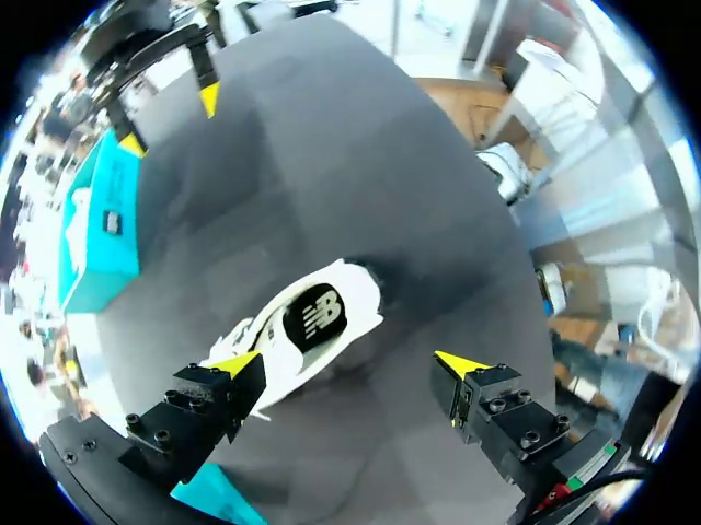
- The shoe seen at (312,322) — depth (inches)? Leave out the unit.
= 9.9
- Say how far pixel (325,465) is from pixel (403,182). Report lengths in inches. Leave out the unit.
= 17.6
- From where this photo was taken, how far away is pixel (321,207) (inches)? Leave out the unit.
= 12.0
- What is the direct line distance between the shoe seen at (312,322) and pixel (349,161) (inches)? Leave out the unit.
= 8.9
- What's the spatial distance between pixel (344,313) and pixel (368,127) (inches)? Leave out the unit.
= 11.1
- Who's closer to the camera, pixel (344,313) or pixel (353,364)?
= pixel (344,313)
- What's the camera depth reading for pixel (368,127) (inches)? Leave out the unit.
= 12.4
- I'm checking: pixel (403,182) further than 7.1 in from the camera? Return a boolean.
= true
